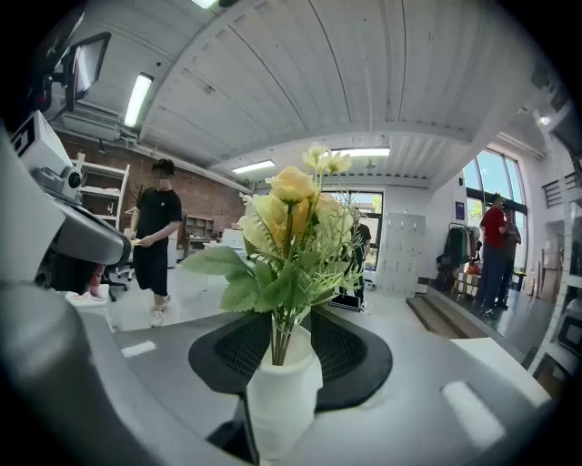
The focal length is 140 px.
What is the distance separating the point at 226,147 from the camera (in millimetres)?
2597

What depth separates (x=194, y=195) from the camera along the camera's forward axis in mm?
3264

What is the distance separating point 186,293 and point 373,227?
438.0cm

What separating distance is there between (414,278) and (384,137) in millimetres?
2806

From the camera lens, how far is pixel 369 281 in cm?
292.5

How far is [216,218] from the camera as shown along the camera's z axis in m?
4.048

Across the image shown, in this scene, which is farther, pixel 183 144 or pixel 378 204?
pixel 378 204

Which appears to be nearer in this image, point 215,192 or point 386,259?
point 386,259

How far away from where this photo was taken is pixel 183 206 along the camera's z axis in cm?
302.7

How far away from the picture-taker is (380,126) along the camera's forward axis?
1.430 metres

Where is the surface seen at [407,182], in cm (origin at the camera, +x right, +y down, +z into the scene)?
(292.0, -136.1, 266.2)

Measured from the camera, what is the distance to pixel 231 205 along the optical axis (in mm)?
4498

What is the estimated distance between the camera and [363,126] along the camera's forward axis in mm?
1546

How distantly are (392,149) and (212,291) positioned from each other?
4116 millimetres

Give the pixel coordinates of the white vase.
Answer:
(281,400)

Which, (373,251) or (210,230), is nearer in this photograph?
(373,251)

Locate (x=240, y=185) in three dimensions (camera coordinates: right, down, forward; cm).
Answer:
(-169.3, -176.4, 433.9)

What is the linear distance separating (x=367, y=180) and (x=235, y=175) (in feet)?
13.046
